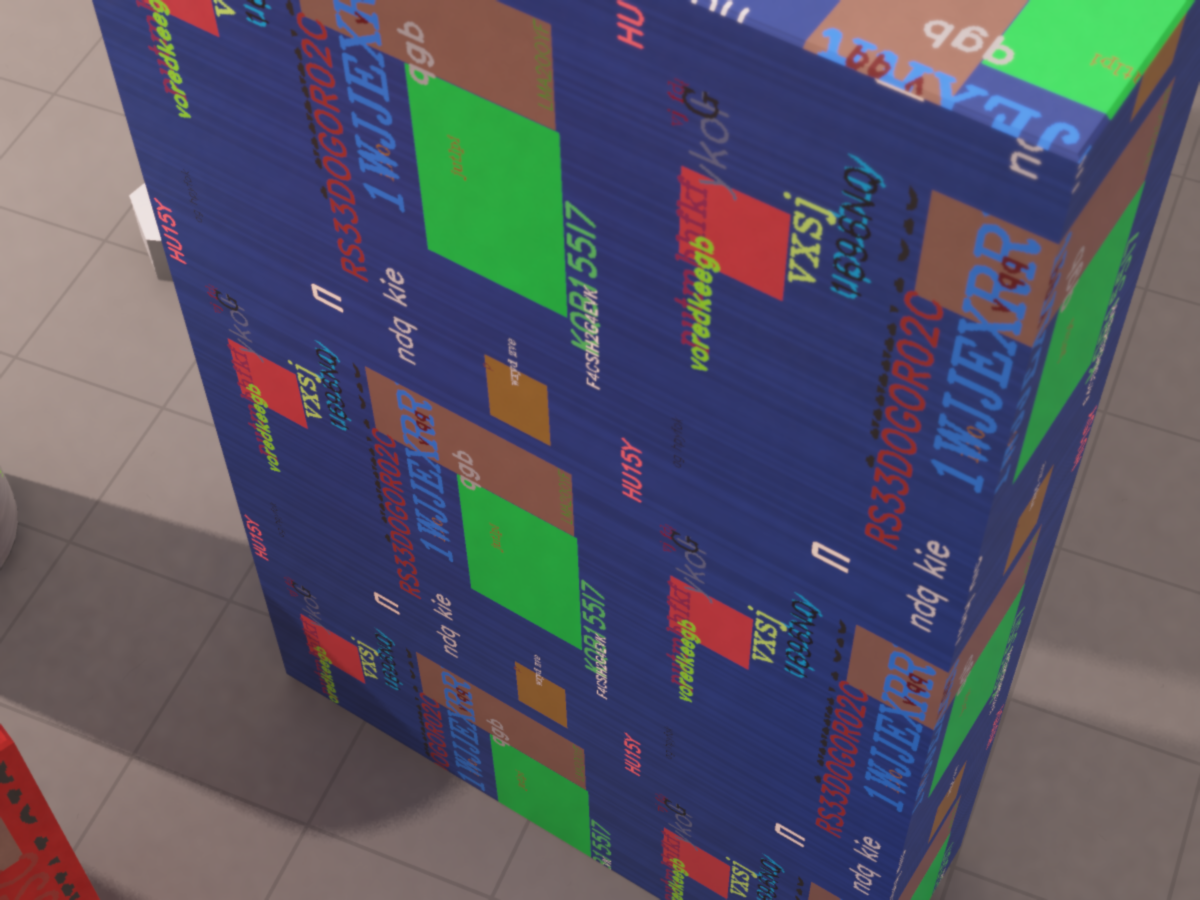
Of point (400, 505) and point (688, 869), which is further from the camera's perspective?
point (688, 869)

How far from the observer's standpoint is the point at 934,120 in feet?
0.866

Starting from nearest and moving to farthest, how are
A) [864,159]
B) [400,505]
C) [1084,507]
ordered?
[864,159] < [400,505] < [1084,507]

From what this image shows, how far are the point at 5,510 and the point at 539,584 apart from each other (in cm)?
22.7

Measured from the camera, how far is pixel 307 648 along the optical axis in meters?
0.546

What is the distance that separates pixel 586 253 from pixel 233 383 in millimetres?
145

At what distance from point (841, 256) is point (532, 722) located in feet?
0.742

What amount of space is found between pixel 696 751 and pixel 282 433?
0.122 meters

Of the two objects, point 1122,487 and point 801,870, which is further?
point 1122,487

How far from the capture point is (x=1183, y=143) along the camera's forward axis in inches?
27.46

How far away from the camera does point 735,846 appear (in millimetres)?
474

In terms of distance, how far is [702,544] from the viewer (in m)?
0.380

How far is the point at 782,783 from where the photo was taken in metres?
0.434

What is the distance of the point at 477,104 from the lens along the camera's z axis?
0.321 meters

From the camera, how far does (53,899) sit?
0.398 meters

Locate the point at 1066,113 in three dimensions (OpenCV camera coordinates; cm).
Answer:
(6.2, -4.5, 25.9)

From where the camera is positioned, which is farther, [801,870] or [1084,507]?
[1084,507]

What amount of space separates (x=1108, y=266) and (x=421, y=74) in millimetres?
117

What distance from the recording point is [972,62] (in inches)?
10.44

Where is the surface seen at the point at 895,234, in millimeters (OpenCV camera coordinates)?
(43, -32, 285)

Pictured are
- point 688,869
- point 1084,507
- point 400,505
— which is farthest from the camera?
point 1084,507

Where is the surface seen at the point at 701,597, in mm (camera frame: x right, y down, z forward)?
(21, 30, 395)

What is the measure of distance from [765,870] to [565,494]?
130 millimetres
